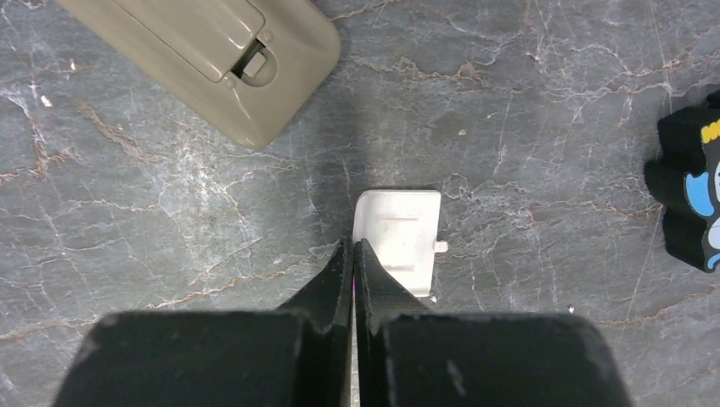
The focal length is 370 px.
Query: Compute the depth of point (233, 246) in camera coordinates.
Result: around 14.7 centimeters
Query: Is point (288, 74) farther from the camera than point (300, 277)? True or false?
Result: false
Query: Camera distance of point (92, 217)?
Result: around 13.7 centimeters
